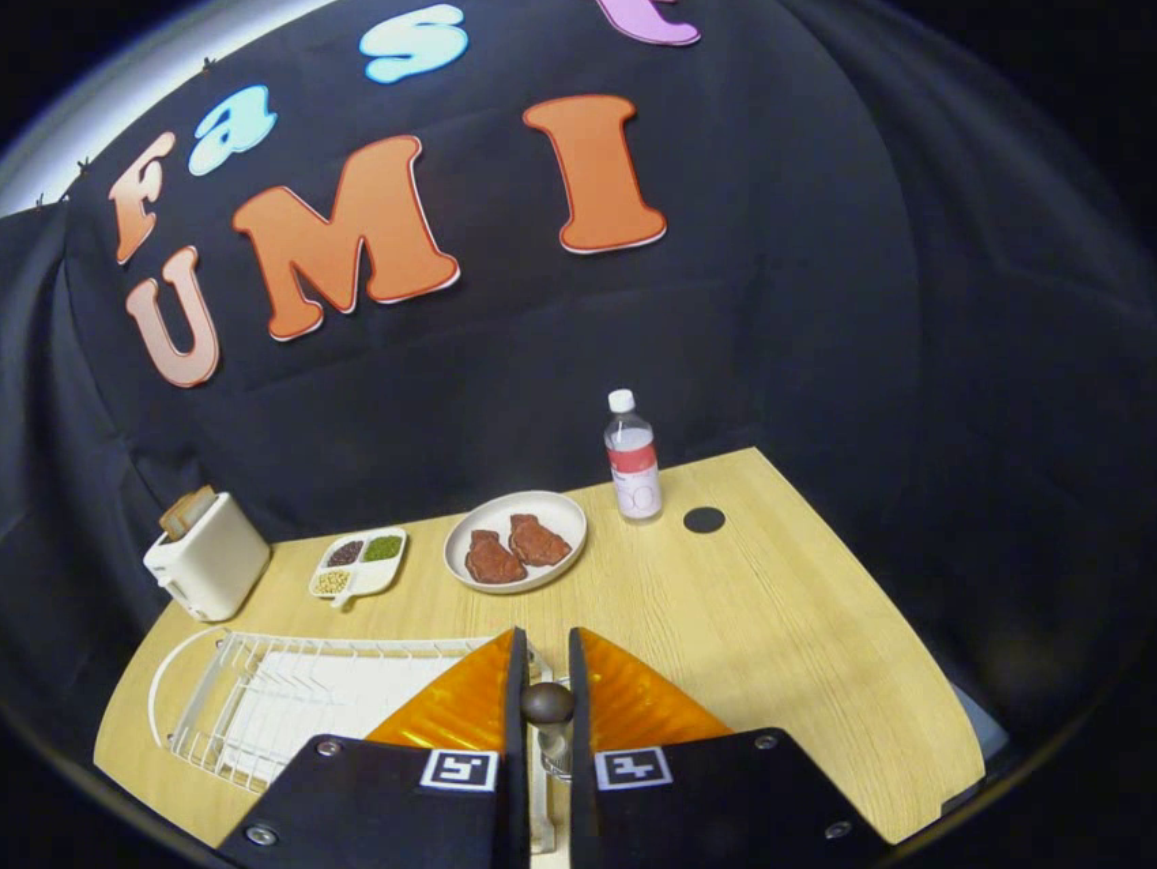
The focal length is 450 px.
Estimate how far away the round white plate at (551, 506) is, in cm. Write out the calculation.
Actual size ≈ 19.2 cm
Opposite edges: (447, 565), (586, 519)
Size in pixels = √((586 − 447)² + (565 − 519)²) = 146 px
Depth = focal length × actual size ÷ size in pixels = 450 × 19.2 ÷ 146 = 59.2 cm
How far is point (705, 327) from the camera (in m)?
0.594
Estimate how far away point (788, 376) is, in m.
0.600
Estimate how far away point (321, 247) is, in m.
0.554
